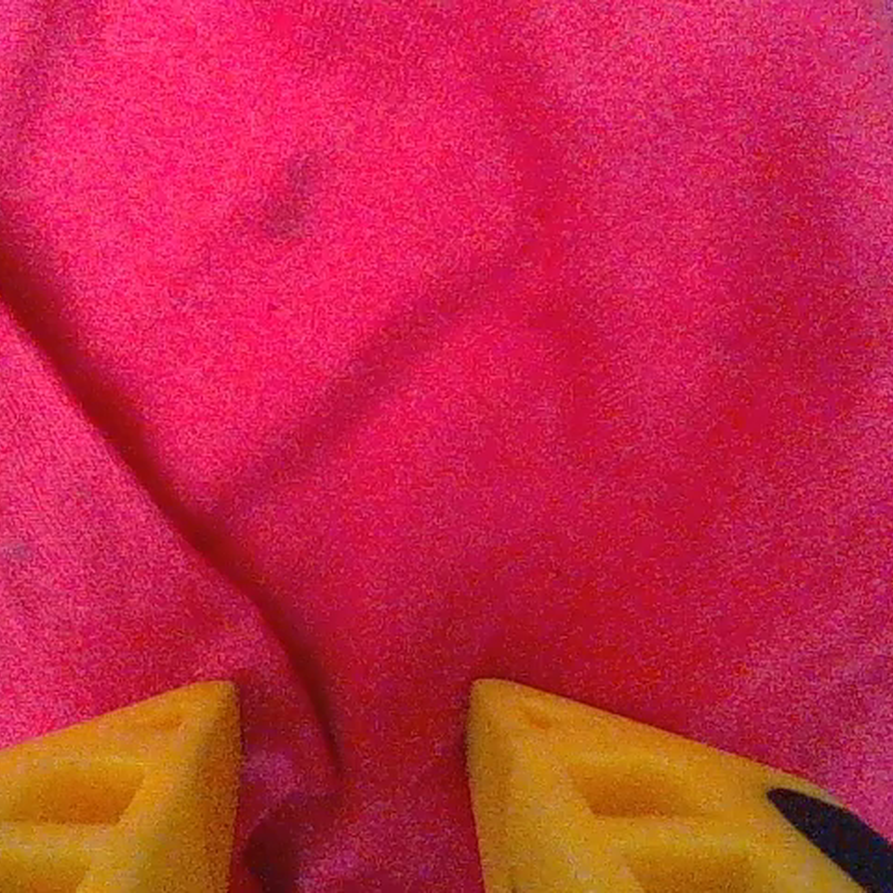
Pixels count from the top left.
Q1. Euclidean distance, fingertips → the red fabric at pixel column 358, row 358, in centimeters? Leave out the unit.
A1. 4.6

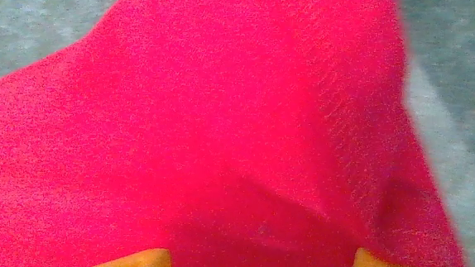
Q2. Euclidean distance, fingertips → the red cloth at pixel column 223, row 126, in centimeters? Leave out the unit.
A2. 4.4

